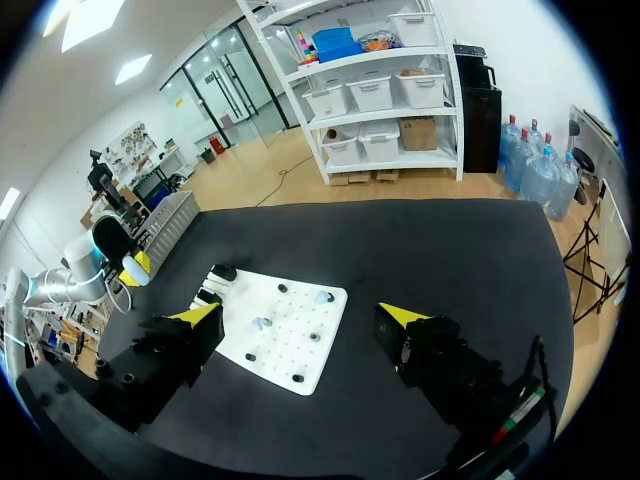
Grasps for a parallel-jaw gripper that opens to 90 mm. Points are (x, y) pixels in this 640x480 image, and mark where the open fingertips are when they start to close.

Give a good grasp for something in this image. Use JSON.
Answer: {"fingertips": [[254, 344], [272, 305]]}

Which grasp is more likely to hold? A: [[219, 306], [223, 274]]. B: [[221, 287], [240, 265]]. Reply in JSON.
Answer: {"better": "B", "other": "finger_hits_object"}

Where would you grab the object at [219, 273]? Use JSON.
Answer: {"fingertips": [[215, 285], [236, 265]]}

